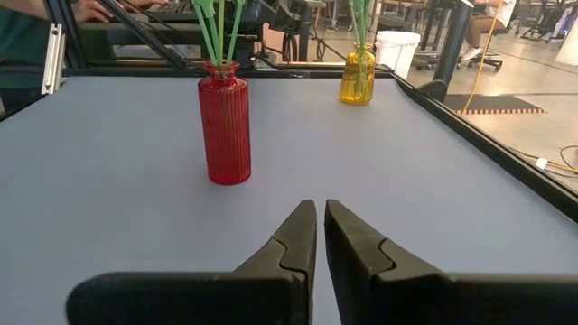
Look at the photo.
For the tool tip to get to the red vase located at (223, 89), move it 8 cm left, 2 cm up and 20 cm forward.
